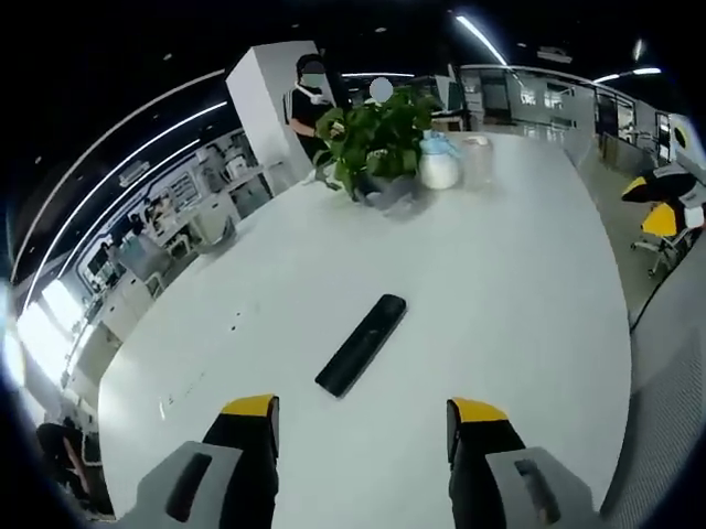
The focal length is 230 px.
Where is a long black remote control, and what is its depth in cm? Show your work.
Position in the image: (359, 349)
Endpoints: (351, 333), (376, 354)
Size in the image = √((376 - 351)² + (354 - 333)²) = 33 px
Actual size ≈ 4.0 cm
Distance = focal length · actual size / size in the image = 230 · 4.0 / 33 = 27.9 cm
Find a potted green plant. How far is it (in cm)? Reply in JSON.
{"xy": [373, 138], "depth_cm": 45.9}
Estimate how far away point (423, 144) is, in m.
0.489
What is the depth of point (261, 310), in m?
0.391
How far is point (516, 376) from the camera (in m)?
0.196
